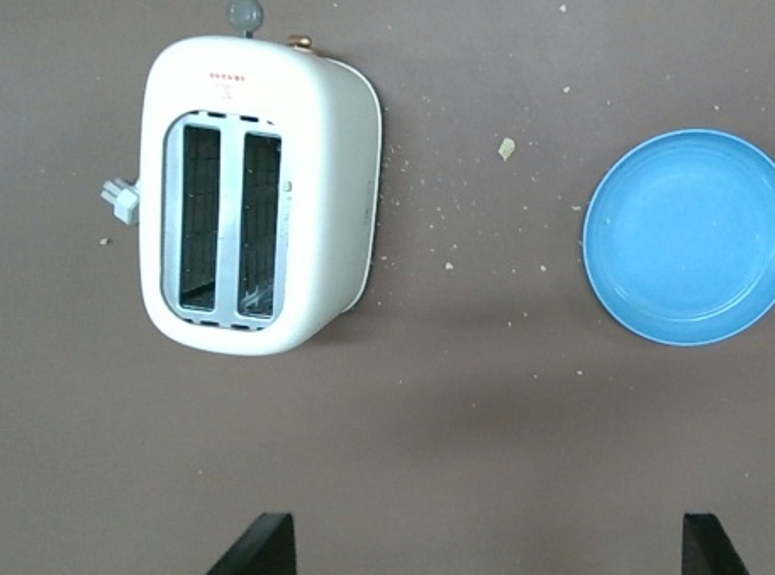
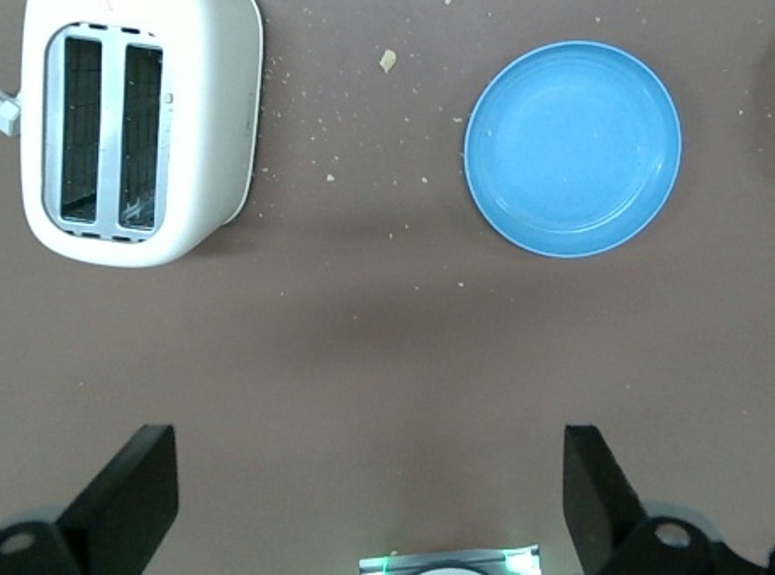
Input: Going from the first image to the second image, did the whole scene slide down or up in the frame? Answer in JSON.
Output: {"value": "up"}
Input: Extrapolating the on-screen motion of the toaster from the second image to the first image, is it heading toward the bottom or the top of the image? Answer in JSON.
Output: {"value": "the bottom"}
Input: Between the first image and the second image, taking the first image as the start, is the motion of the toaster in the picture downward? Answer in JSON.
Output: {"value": "no"}
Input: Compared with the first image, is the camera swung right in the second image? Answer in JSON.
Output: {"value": "yes"}
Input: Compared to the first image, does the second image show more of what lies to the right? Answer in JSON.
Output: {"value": "yes"}
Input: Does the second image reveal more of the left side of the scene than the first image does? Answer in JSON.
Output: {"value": "no"}
